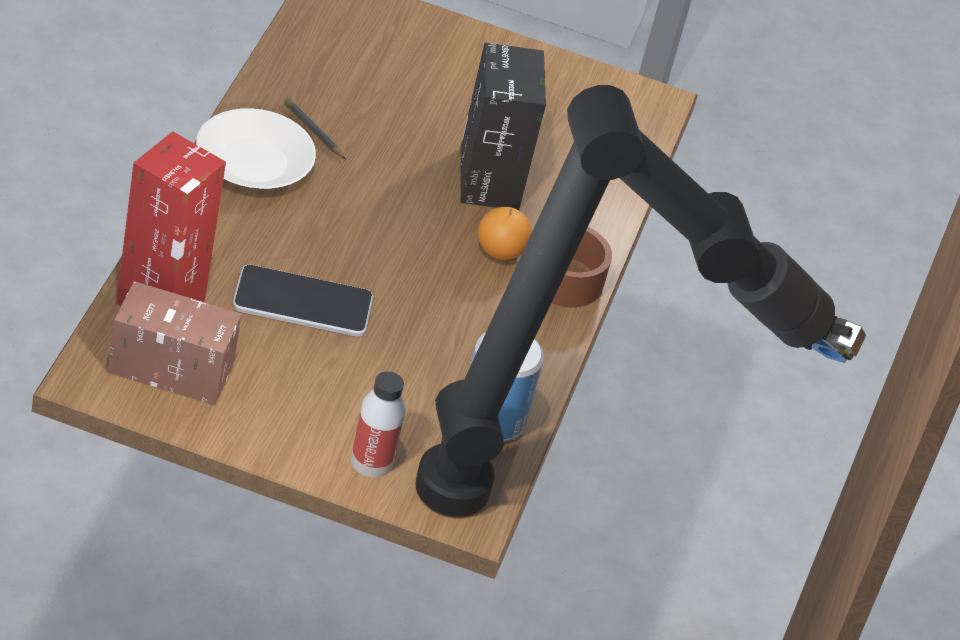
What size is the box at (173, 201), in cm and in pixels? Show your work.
True size ~ 16.8 cm
Endpoints: (161, 288), (183, 137)
Size in the image = sqrt((183 - 161)**2 + (288 - 137)**2) = 153 px
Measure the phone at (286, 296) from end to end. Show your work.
True size ~ 15.0 cm
Endpoints: (237, 286), (369, 314)
Size in the image = sqrt((369 - 237)**2 + (314 - 286)**2) = 135 px
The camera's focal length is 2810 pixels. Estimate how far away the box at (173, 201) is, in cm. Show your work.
Depth = focal length * true size / size in the image = 2810 * 16.8 / 153 = 308.5 cm
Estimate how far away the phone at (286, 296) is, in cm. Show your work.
Depth = focal length * true size / size in the image = 2810 * 15.0 / 135 = 312.2 cm
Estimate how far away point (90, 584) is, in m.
4.01
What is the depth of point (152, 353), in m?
2.97
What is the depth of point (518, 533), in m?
4.23
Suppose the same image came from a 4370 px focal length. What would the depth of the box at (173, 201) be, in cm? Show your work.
Depth = focal length * true size / size in the image = 4370 * 16.8 / 153 = 479.8 cm
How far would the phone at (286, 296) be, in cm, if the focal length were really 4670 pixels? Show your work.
Depth = focal length * true size / size in the image = 4670 * 15.0 / 135 = 518.9 cm
